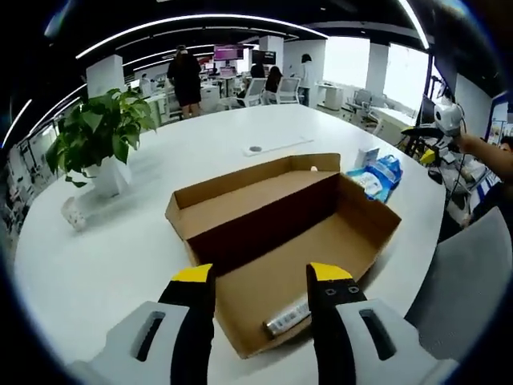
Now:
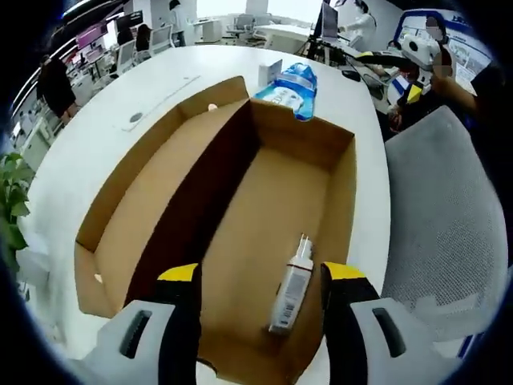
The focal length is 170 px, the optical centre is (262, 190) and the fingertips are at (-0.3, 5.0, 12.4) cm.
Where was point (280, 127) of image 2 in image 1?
[352, 199]
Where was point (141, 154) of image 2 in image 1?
[252, 176]
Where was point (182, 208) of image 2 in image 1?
[256, 223]
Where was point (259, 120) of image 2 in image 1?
[340, 190]
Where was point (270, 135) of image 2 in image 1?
[343, 204]
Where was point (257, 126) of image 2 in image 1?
[338, 194]
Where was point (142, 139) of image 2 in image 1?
[256, 166]
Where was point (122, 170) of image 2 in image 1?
[231, 178]
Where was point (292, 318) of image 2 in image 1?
[290, 325]
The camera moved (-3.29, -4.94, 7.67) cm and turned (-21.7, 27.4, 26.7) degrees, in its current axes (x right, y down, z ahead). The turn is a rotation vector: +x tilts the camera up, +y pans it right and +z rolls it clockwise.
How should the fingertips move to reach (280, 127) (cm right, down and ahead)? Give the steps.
In image 1: (352, 199)
Lens distortion: too large to triangulate
Depth by eye ≈ 22.8 cm
Right of the camera ≈ 2.6 cm
Down from the camera ≈ -9.0 cm
Offset = (right, down, depth) − fingertips = (2.6, -9.0, 22.8) − (-0.3, 5.0, 12.4) = (2.9, -14.0, 10.4) cm
Would closing now pinch that exact spot? no
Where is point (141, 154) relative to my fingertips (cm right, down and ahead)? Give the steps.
In image 1: (252, 176)
Lens distortion: too large to triangulate
Depth by eye ≈ 21.8 cm
Right of the camera ≈ -19.5 cm
Down from the camera ≈ -5.8 cm
Offset = (right, down, depth) − fingertips = (-19.5, -5.8, 21.8) − (-0.3, 5.0, 12.4) = (-19.2, -10.8, 9.4) cm
Would closing now pinch that exact spot? no
